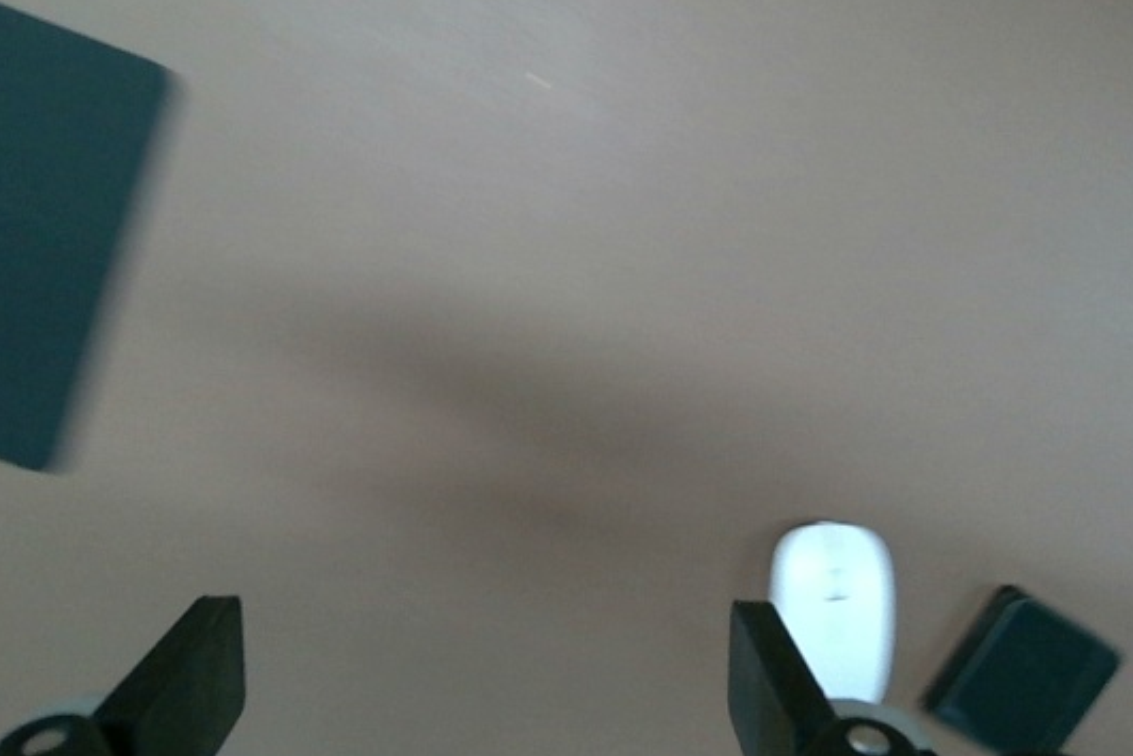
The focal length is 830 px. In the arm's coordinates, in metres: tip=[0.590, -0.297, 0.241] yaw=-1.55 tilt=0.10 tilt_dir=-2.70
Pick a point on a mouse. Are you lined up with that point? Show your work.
Mouse: at (828, 569)
Where the gripper would land: (498, 342)
Error right in the image ≈ 0.165 m
Error up in the image ≈ -0.118 m
Image right, in the arm's axes = (cos(yaw), sin(yaw)) = (cos(-1.55), sin(-1.55)) = (0.021, -1.000)
Image up, in the arm's axes = (-sin(yaw), cos(yaw)) = (1.000, 0.021)
Move = error right × image right + error up × image up = 0.165 × (0.021, -1.000) + (-0.118) × (1.000, 0.021) = (-0.115, -0.167) m
Goal = tip + move = (0.590, -0.297) + (-0.115, -0.167) = (0.475, -0.464) m
Length of the move = √((-0.115)² + (-0.167)²) = 0.203 m
Lined up (within 0.02 m)? 0.203 ≥ 0.02, so no
